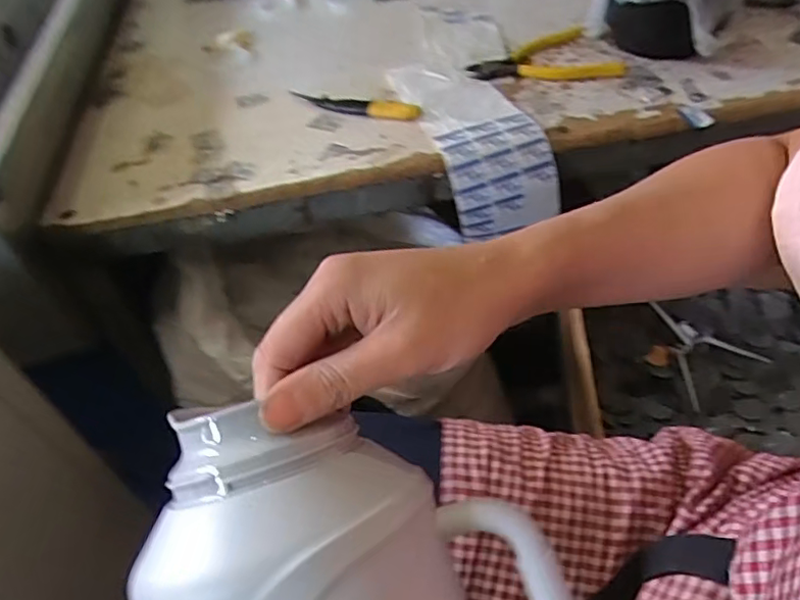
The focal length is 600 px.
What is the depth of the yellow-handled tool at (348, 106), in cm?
67.7
